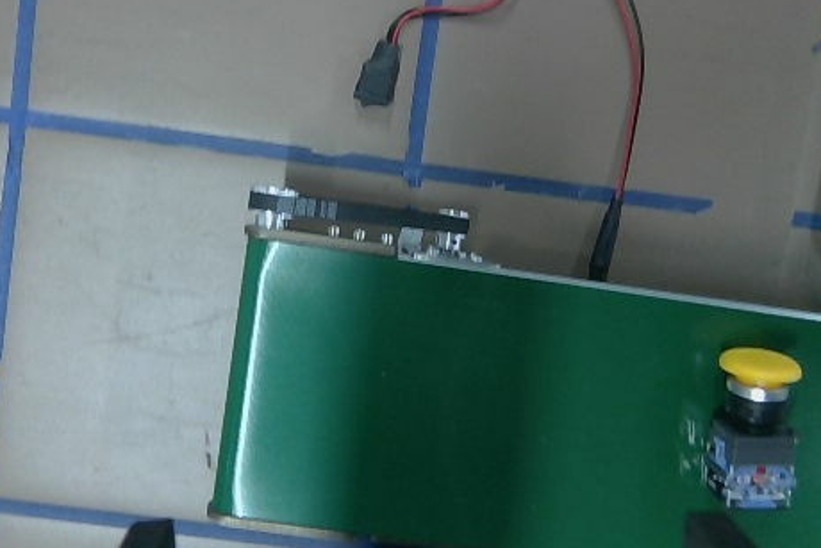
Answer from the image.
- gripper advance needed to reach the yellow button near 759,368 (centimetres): 27
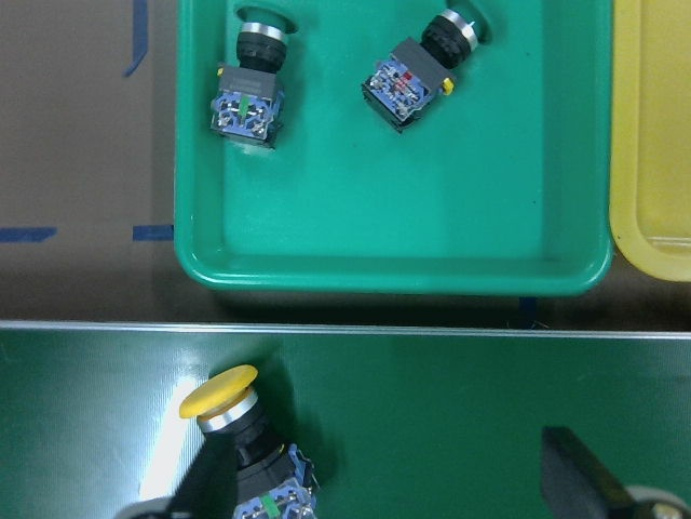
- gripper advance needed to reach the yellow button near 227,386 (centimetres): 7
